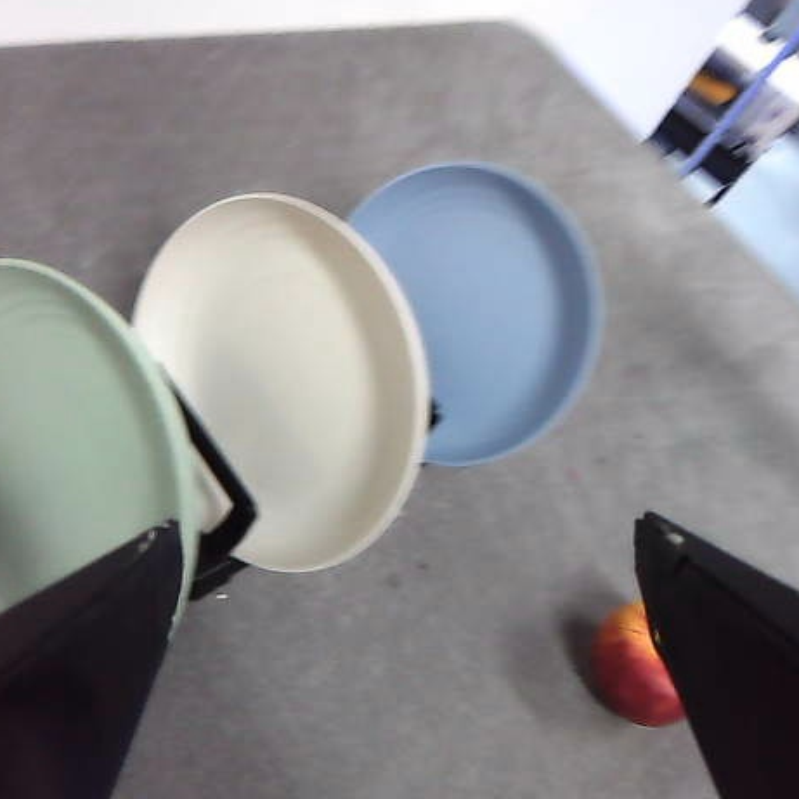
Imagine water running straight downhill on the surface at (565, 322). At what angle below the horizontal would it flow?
73 degrees

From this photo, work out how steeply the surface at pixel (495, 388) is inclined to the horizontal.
54 degrees

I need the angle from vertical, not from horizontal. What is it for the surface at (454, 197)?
18 degrees

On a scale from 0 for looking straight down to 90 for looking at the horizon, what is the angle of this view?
41 degrees

